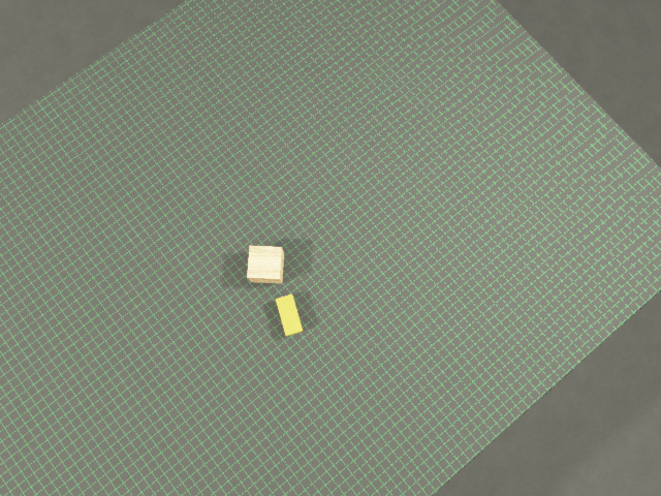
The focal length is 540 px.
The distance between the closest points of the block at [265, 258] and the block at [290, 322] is 2.3 cm.
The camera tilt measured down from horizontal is 78 deg.
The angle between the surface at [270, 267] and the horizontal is 0 deg.
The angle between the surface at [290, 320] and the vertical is 90 deg.
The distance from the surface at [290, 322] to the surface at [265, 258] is 10.0 cm.
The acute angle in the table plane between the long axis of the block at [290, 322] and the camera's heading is 20 deg.
